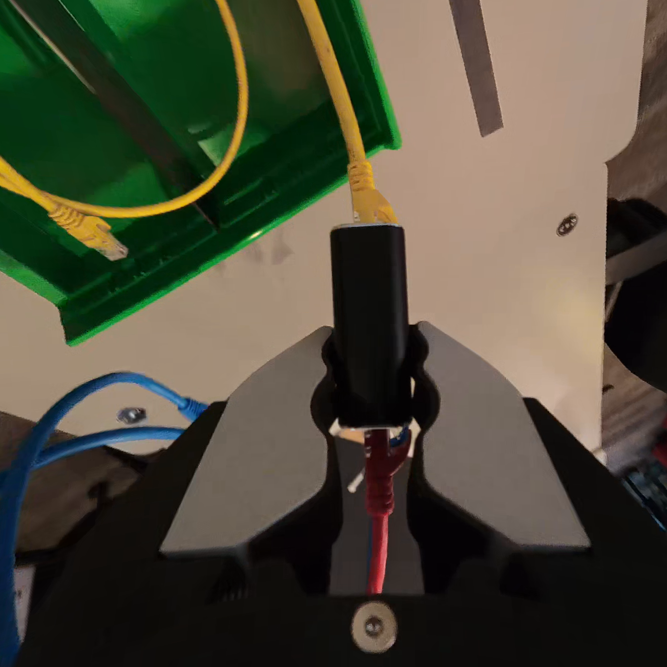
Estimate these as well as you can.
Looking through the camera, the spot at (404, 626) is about 4.8 cm away.
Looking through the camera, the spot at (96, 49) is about 28.1 cm away.
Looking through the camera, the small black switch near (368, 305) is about 11.1 cm away.
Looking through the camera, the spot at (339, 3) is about 23.1 cm away.
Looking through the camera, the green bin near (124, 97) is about 27.3 cm away.
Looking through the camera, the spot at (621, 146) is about 44.1 cm away.
